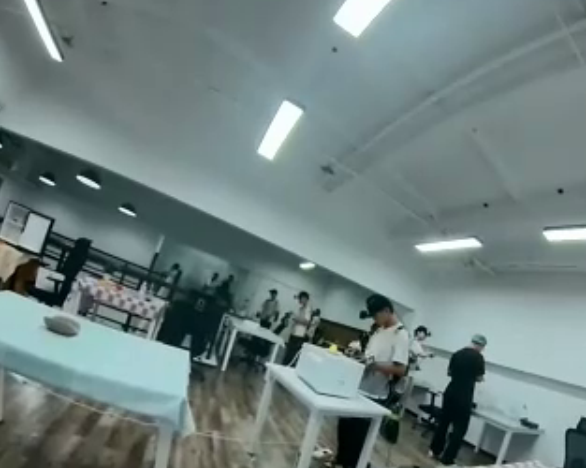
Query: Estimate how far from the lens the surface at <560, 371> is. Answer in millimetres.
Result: That's 2152 millimetres.
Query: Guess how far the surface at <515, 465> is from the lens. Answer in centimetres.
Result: It's about 81.2 centimetres away.
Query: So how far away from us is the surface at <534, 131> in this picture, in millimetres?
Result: 2045 millimetres, roughly.
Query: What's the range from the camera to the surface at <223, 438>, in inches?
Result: 80.6 inches from the camera.
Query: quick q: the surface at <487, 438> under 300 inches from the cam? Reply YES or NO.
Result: YES
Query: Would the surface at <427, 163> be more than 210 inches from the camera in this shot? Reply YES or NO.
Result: NO
